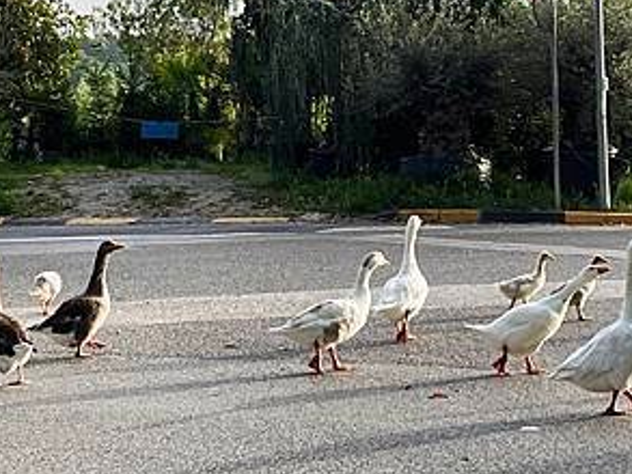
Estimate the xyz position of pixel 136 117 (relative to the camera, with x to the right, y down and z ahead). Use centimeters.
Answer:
(-414, -277, 3082)

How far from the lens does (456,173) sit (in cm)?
2236

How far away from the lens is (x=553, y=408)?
25.6ft

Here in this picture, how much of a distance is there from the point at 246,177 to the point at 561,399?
59.0 ft

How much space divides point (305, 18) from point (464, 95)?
4.19 metres

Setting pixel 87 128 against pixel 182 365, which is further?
pixel 87 128

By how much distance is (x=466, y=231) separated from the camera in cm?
1844

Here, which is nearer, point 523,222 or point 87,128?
point 523,222

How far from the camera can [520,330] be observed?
848cm

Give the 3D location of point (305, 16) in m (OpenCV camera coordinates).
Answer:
(-0.21, -4.17, 24.91)

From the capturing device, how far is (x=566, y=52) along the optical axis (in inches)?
857

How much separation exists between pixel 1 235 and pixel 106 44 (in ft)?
54.8

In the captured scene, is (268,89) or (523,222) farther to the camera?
(268,89)

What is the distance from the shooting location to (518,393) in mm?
8269

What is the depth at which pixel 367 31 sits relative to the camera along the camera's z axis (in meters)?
23.7

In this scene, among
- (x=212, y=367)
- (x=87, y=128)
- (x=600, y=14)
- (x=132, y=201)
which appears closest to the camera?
(x=212, y=367)

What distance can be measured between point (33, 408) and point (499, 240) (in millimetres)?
9842

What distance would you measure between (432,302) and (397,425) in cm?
462

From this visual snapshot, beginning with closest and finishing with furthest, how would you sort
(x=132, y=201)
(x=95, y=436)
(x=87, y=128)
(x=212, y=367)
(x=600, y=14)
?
(x=95, y=436) < (x=212, y=367) < (x=600, y=14) < (x=132, y=201) < (x=87, y=128)

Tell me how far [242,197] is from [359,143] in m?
2.34

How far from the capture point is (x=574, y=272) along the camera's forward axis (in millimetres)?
13514

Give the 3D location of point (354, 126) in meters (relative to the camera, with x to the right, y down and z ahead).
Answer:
(0.70, -2.00, 23.89)

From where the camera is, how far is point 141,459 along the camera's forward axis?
22.4 feet
